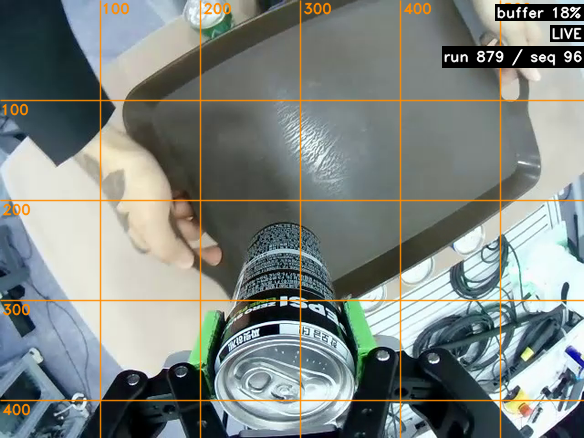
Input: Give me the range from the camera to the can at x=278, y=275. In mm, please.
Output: 144 mm
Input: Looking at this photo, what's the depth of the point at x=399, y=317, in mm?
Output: 750 mm
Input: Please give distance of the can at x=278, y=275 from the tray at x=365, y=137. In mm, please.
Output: 225 mm
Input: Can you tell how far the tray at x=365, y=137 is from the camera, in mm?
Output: 323 mm
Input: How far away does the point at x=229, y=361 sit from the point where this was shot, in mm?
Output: 102 mm
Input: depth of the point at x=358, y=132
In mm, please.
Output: 321 mm
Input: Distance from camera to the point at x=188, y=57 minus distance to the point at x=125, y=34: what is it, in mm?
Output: -906 mm
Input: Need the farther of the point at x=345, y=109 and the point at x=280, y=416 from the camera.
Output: the point at x=345, y=109
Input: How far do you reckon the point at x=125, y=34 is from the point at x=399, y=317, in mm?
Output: 1514 mm
